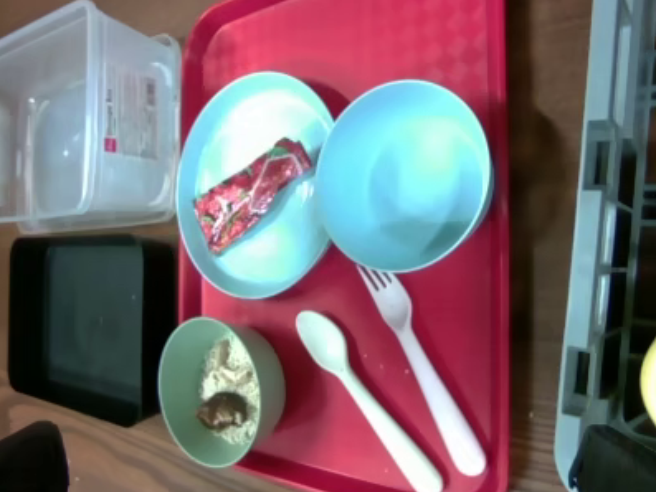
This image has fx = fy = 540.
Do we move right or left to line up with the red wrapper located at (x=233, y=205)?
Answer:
Left
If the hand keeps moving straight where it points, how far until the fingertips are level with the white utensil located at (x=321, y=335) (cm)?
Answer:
27.1 cm
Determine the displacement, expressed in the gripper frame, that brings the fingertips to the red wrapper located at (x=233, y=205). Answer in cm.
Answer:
Left by 7.8 cm, down by 8.3 cm and forward by 36.3 cm
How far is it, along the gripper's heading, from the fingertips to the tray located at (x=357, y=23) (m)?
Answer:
0.370 m
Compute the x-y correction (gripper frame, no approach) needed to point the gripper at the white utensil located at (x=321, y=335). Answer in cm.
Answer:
Left by 0.2 cm and down by 15.4 cm
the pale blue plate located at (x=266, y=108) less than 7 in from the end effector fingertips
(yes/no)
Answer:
No
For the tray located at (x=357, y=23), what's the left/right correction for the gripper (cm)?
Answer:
Right by 2.5 cm
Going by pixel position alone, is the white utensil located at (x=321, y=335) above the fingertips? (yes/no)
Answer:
Yes
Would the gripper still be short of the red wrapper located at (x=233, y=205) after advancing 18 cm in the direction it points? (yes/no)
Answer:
Yes
